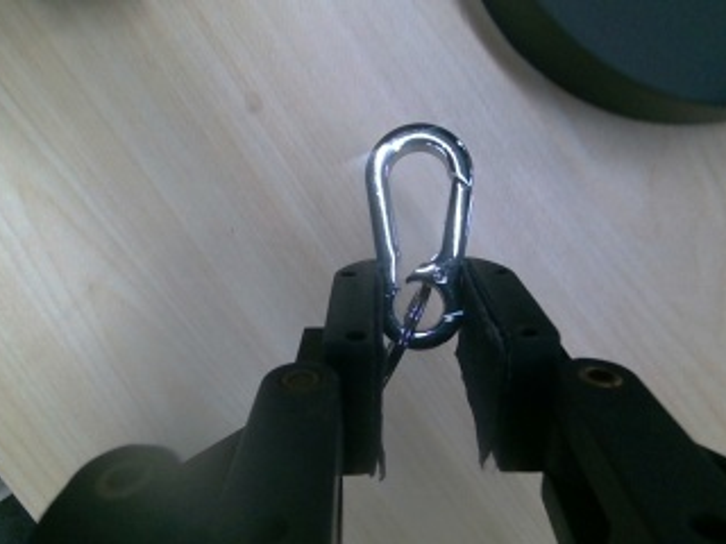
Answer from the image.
Prompt: Please report the distance between the lens and the surface at [35, 341].
Response: About 170 mm

Prompt: What's the z-distance of the surface at [366, 121] from the camera?
Response: About 158 mm

Prompt: Please determine whether the surface at [654, 422] is closer to the camera than the chrome snap hook near [420, 232]. (Y/N)
Response: Y

Prompt: How much is the distance from the surface at [366, 121] to the chrome snap hook near [420, 232]?
Response: About 40 mm

Prompt: i need the depth for the surface at [218, 75]
Response: About 159 mm

Prompt: So how far is the surface at [654, 422] from the surface at [450, 472]?
Response: About 124 mm

Prompt: the camera and the surface at [450, 472] less than 100 mm apart? (Y/N)
Response: N

